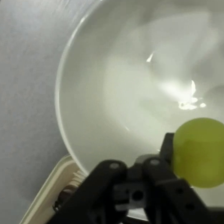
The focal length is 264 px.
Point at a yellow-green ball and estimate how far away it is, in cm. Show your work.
Pixel: (206, 161)
Opposite edges: (206, 117), (206, 187)
Size in the image = 187 − 117 = 70 px
Actual size ≈ 4.1 cm
Depth = focal length × actual size / size in the image = 264 × 4.1 / 70 = 15.5 cm
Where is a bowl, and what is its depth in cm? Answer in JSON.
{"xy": [120, 88], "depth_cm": 20.9}
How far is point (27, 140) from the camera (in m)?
0.263
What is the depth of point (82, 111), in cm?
18.0
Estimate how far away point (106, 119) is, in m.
0.207
